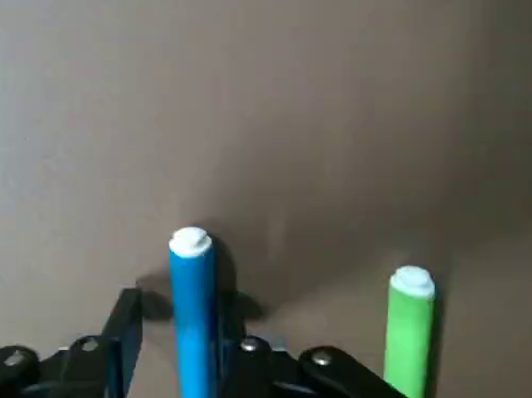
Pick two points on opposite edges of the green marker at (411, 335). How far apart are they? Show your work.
Actual size ~ 1.7 cm
Edge pixels: (386, 333), (433, 337)
Size in pixels = sqrt((433 - 386)**2 + (337 - 333)**2) = 47 px
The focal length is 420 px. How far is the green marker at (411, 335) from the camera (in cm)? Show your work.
Distance from the camera = focal length * actual size / size in pixels = 420 * 1.7 / 47 = 15.2 cm
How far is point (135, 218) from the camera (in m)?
0.149
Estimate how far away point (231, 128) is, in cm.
14.1
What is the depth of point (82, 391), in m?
0.083
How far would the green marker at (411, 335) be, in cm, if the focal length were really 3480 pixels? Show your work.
Distance from the camera = focal length * actual size / size in pixels = 3480 * 1.7 / 47 = 125.9 cm
